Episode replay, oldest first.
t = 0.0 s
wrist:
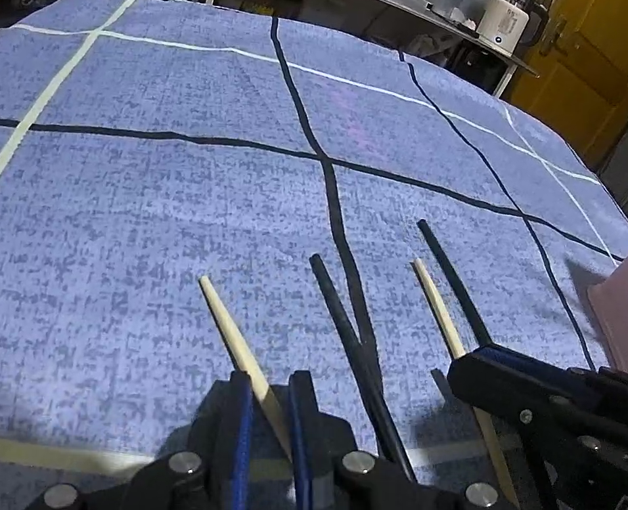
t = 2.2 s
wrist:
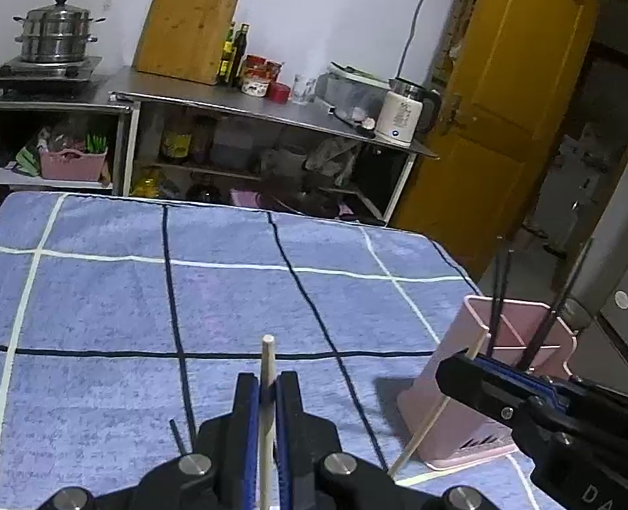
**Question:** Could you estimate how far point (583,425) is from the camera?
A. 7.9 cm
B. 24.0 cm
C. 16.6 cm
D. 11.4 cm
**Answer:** D.

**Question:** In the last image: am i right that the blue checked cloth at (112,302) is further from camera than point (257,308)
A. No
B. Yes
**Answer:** A.

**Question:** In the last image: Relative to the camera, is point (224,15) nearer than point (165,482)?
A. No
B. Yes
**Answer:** A.

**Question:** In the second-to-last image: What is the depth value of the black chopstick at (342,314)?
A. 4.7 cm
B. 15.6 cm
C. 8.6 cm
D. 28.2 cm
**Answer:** B.

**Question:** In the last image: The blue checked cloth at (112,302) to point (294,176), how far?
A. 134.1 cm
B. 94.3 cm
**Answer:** A.

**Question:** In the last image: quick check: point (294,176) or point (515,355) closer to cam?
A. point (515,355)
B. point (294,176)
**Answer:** A.

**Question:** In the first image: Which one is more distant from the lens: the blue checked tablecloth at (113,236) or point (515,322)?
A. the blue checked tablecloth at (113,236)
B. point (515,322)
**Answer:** B.

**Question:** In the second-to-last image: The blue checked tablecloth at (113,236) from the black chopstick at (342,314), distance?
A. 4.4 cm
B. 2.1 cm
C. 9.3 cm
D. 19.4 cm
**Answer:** C.

